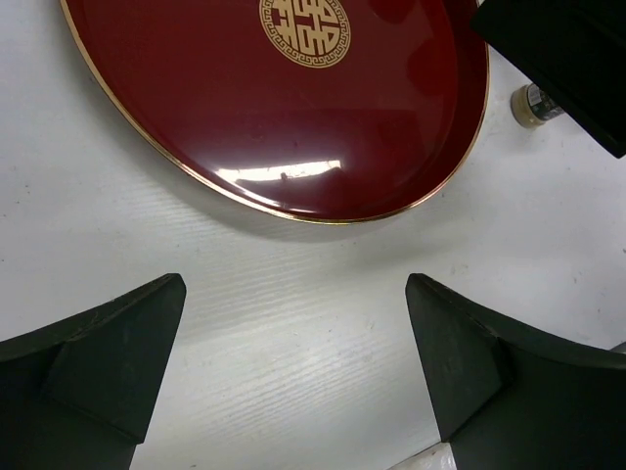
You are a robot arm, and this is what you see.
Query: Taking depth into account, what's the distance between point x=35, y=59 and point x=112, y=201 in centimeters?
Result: ~8.6 centimetres
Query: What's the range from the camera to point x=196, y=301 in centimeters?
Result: ~22.1 centimetres
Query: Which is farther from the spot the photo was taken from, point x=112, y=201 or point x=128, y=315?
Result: point x=112, y=201
